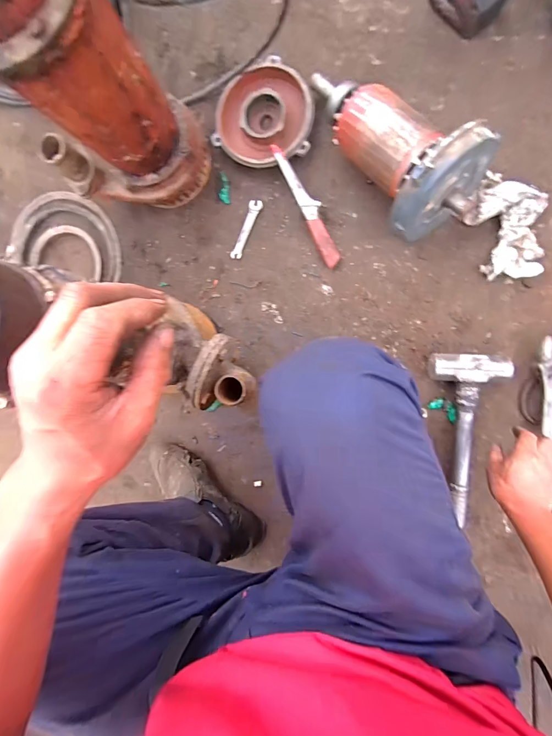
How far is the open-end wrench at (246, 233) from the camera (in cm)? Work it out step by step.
Opposite edges: (258, 199), (235, 260)
Real size across the view ≈ 12.9 cm
Size in the image = √((258 - 235)² + (260 - 199)²) = 65 px
Focal length ≈ 340 px
Depth = focal length · real size / size in the image = 340 · 12.9 / 65 = 67.5 cm
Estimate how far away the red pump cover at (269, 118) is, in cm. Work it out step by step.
Opposite edges: (269, 55), (269, 168)
Real size across the view ≈ 21.4 cm
Size in the image = 168 - 55 = 113 px
Depth = focal length · real size / size in the image = 340 · 21.4 / 113 = 64.4 cm
